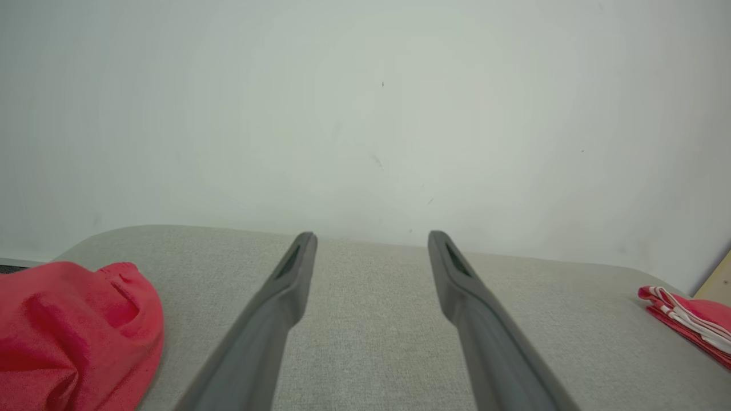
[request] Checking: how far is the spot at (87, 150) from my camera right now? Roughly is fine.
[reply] Approximately 21 in.
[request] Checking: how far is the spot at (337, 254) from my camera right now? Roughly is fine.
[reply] Approximately 15 in.
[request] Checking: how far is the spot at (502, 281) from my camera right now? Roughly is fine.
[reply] Approximately 15 in.
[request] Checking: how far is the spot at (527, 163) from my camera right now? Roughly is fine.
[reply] Approximately 28 in.
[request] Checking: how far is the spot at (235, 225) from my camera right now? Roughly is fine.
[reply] Approximately 26 in.
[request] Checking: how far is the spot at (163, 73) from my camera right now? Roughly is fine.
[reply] Approximately 20 in.
